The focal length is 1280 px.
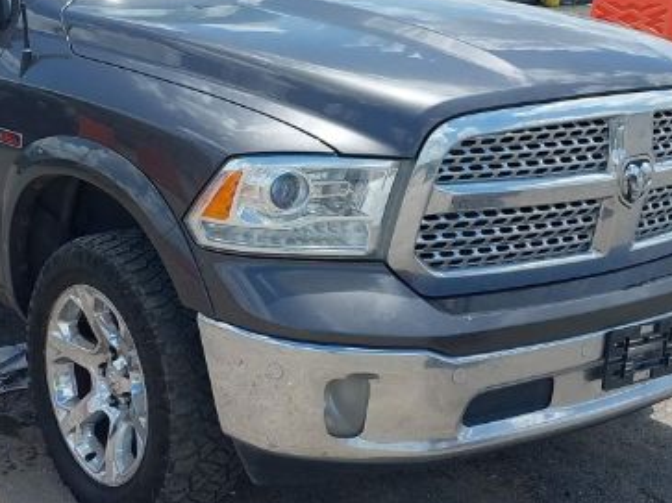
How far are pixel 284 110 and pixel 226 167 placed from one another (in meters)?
0.23

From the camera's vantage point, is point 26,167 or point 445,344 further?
point 26,167

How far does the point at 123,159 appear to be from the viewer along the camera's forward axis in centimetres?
355

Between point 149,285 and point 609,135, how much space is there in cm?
133

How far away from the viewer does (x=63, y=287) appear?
3799mm

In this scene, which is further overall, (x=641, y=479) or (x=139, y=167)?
(x=641, y=479)

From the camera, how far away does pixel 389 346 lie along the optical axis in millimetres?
3163

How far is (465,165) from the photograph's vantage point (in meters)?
3.30

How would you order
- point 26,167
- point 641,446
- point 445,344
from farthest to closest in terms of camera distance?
1. point 641,446
2. point 26,167
3. point 445,344

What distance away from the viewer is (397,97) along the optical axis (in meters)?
3.28

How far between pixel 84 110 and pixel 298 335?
104cm

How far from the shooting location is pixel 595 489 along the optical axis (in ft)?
14.1

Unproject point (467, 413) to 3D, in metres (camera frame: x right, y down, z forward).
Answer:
(0.33, 0.41, 3.30)

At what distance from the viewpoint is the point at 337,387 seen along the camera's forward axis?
3.19m

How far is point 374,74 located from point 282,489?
153cm

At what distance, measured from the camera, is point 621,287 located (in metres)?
3.58

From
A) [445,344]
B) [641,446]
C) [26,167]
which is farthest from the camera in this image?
[641,446]

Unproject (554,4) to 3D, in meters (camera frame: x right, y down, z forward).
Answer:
(4.47, -5.08, 26.45)

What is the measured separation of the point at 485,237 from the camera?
3393mm

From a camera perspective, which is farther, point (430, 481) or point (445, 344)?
point (430, 481)

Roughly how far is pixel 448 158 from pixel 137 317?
954mm

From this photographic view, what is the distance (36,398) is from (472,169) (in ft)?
5.45

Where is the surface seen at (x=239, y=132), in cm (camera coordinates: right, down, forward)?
(-25, -31, 329)
